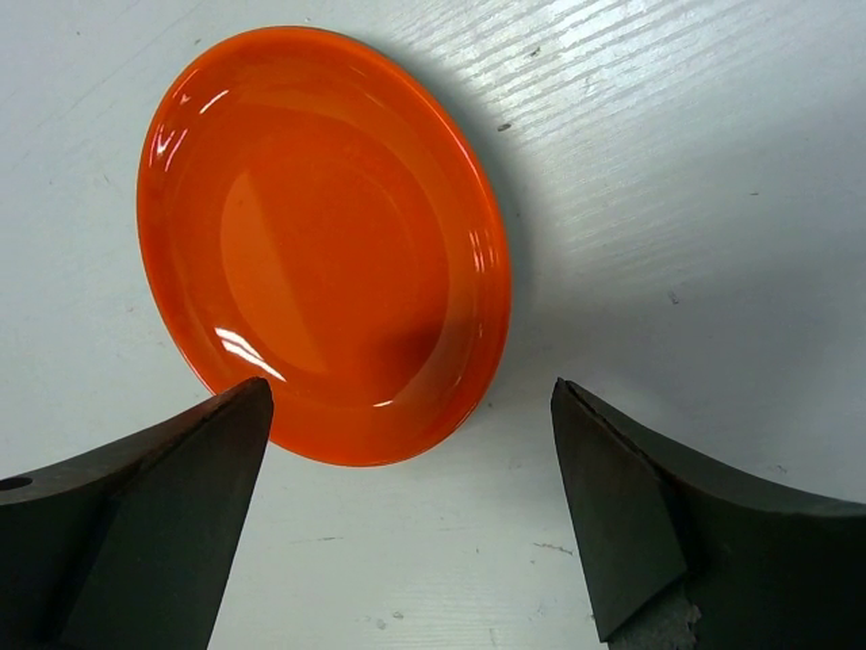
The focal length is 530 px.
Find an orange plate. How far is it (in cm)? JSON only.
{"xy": [322, 237], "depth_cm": 19.4}
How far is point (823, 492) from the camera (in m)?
0.165
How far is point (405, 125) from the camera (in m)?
0.158
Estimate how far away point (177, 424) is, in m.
0.106
